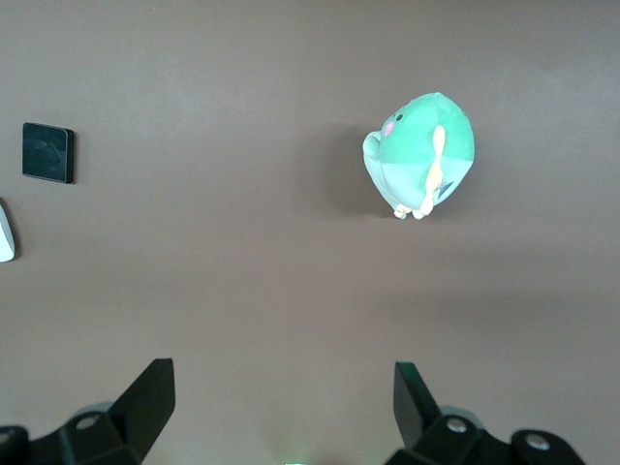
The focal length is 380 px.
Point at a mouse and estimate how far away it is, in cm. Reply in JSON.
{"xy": [5, 233], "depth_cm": 61.6}
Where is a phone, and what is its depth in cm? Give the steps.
Position in the image: (47, 151)
Opposite edges: (46, 179), (49, 126)
Apparent span = √((49 - 46)² + (179 - 126)²) = 53 px
Physical span ≈ 8.3 cm
Depth = focal length × physical span / apparent span = 380 × 8.3 / 53 = 59.5 cm
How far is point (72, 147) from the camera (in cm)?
58.8
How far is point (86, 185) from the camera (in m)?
0.603
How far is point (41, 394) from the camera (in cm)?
69.2
